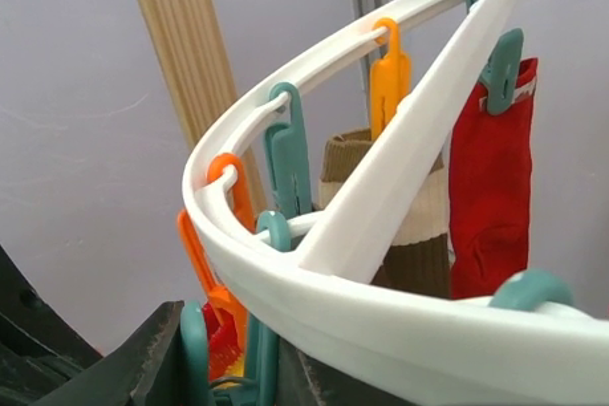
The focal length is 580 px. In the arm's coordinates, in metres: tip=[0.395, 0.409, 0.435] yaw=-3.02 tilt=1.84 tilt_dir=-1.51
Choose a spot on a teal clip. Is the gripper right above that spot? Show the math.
Teal clip: at (230, 404)
Where the gripper would land: (225, 315)
Offset right in the picture ~ 0.001 m
Offset up in the picture ~ -0.026 m
Picture right, in the arm's axes = (cos(yaw), sin(yaw)) = (cos(-3.02), sin(-3.02)) = (-0.993, -0.121)
Picture up, in the arm's axes = (-sin(yaw), cos(yaw)) = (0.121, -0.993)
Move = offset right * picture right + offset up * picture up = 0.001 * (-0.993, -0.121) + (-0.026) * (0.121, -0.993) = (-0.004, 0.026) m
New position = tip + move = (0.395, 0.409) + (-0.004, 0.026) = (0.391, 0.435) m
Length of the move = sqrt((-0.004)**2 + 0.026**2) = 0.026 m
Lined up (within 0.02 m)? 0.026 >= 0.02, so no
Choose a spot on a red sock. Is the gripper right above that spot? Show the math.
Red sock: at (491, 162)
Where the gripper would land: (225, 315)
Offset right in the picture ~ 0.098 m
Offset up in the picture ~ 0.085 m
Picture right, in the arm's axes = (cos(yaw), sin(yaw)) = (cos(-3.02), sin(-3.02)) = (-0.993, -0.121)
Picture up, in the arm's axes = (-sin(yaw), cos(yaw)) = (0.121, -0.993)
Move = offset right * picture right + offset up * picture up = 0.098 * (-0.993, -0.121) + 0.085 * (0.121, -0.993) = (-0.087, -0.096) m
New position = tip + move = (0.395, 0.409) + (-0.087, -0.096) = (0.308, 0.313) m
Length of the move = sqrt((-0.087)**2 + (-0.096)**2) = 0.130 m
Lined up (within 0.02 m)? 0.130 >= 0.02, so no
